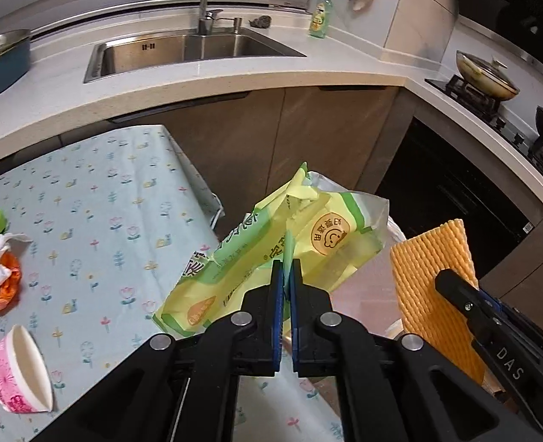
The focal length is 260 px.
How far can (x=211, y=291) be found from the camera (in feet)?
0.469

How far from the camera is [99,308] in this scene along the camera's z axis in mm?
215

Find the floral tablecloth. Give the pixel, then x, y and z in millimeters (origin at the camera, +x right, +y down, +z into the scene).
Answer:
(93, 220), at (-224, 5, 278)

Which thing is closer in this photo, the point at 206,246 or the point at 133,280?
the point at 133,280

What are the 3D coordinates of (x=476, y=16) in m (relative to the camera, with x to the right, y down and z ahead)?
(0.956, -0.937, 0.653)

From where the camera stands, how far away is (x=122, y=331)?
20.7 cm

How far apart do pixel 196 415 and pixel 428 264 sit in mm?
187

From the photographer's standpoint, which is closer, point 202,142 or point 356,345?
point 356,345

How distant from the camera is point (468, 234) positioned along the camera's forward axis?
759mm

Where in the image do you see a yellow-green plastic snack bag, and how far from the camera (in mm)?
[286,246], 126 mm

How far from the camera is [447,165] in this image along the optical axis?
753 mm

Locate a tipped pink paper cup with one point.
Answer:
(19, 370)

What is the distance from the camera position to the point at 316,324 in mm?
81

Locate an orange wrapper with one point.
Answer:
[13, 283]

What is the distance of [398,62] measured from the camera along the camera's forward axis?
84.1 cm

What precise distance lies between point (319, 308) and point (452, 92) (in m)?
1.112

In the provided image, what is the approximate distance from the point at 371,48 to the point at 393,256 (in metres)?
0.948

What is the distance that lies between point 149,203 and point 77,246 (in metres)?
0.110

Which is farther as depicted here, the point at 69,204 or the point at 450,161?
the point at 450,161

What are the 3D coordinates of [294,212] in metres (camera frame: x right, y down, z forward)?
(0.012, -0.004, 0.132)

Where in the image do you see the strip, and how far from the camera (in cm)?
(431, 263), 17.2 cm

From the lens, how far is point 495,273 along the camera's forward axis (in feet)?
2.280
